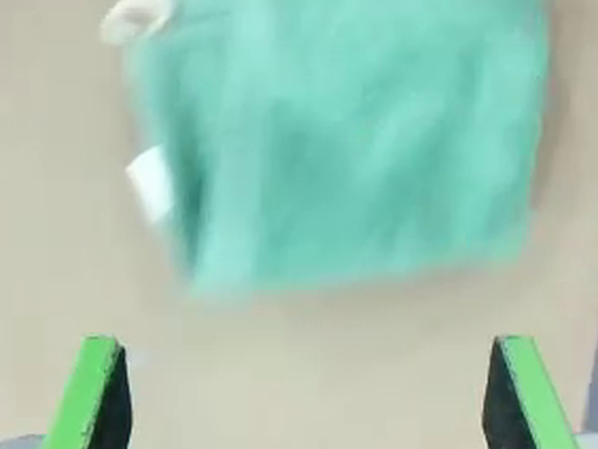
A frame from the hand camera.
If you stretched a string from pixel [113, 130] straight to pixel [51, 320], how long would it be? (Unit: millimeters) Leave out the unit.
132

If I'm looking through this camera, how far away is pixel [304, 164]? (Unit: millimeters) Leave out the unit.
316

Taking depth into account, what's the distance between pixel [172, 388] and pixel [73, 238]? (Unit: millimeters) Leave out the unit.
109

